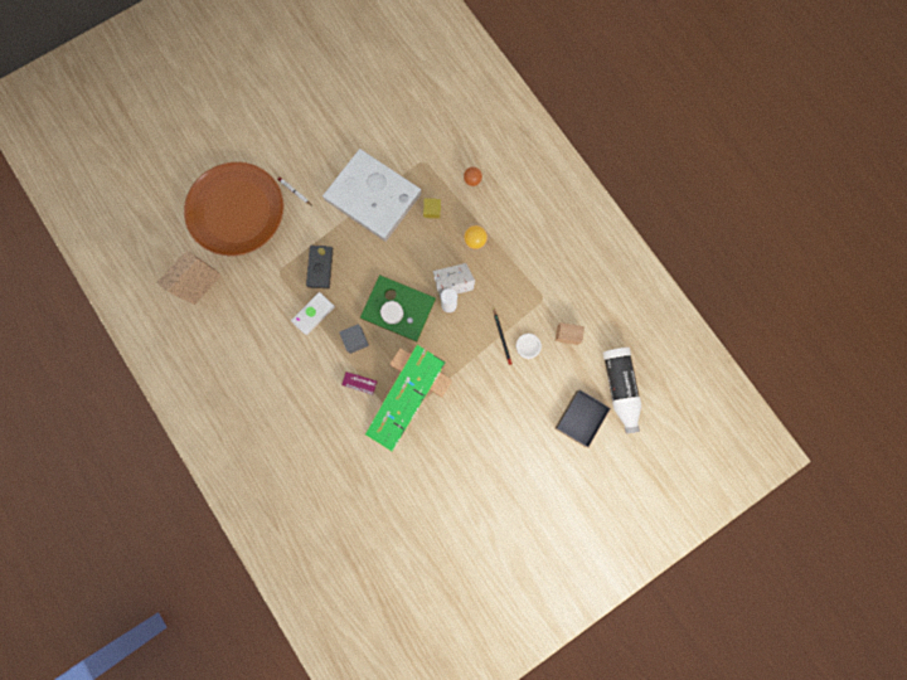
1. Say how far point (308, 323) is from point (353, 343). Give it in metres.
0.119 m
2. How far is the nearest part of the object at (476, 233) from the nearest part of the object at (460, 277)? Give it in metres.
0.036 m
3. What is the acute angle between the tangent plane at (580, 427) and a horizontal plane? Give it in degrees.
0°
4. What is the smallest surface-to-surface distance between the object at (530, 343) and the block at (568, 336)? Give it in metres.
0.034 m
